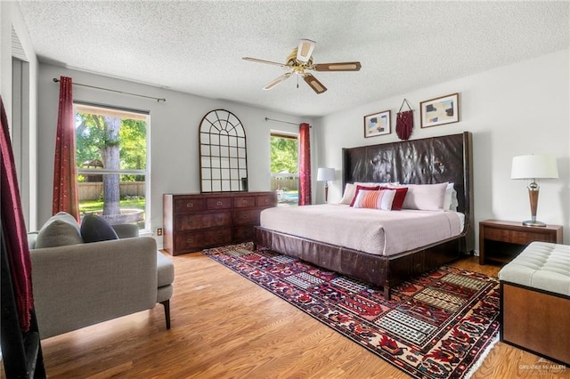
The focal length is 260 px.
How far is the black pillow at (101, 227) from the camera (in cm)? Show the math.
Opposite edges: (80, 235), (117, 235)
Real size ≈ 24.1 cm
Size in pixels = 117 - 80 = 37 px
Distance = focal length · real size / size in pixels = 260 · 24.1 / 37 = 169.4 cm
